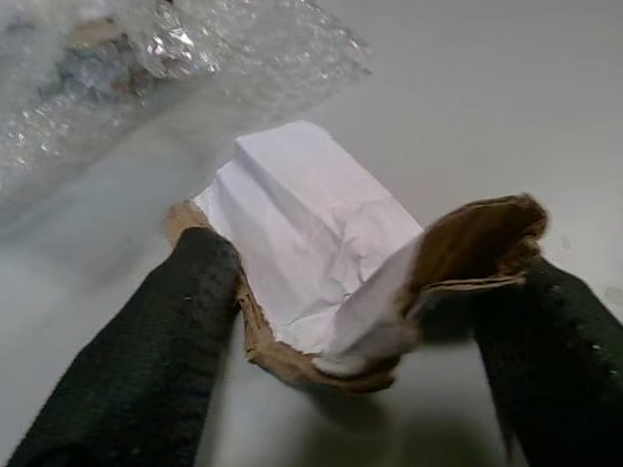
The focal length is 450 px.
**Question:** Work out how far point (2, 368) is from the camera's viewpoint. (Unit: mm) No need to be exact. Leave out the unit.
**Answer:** 93

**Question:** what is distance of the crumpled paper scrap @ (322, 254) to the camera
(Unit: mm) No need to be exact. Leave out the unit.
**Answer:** 98

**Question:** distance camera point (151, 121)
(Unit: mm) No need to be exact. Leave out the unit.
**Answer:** 131

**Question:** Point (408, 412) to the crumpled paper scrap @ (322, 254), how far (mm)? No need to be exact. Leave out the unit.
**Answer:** 36

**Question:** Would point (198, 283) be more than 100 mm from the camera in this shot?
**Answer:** no

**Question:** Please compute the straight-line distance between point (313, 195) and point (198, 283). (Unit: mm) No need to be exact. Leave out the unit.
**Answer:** 42

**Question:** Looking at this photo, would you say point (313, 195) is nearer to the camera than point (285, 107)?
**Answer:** yes

